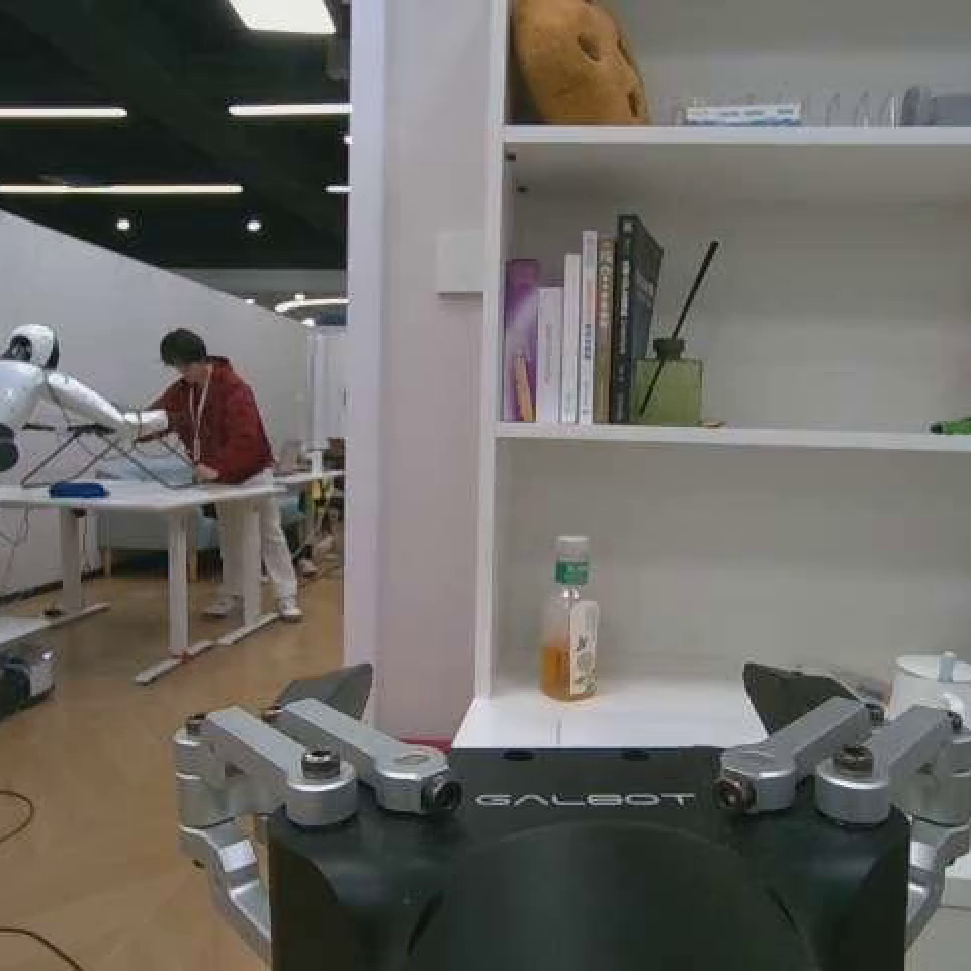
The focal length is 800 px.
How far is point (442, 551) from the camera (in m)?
1.236
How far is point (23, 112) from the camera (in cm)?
480.3
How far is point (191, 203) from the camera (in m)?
6.137
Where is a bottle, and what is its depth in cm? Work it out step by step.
Position in the image: (567, 652)
Edge pixels: (565, 698), (575, 537)
Span in the image = sqrt((575 - 565)^2 + (698 - 537)^2) = 161 px
Physical span: about 20.1 cm
Depth = focal length * physical span / span in the image = 800 * 20.1 / 161 = 99.9 cm
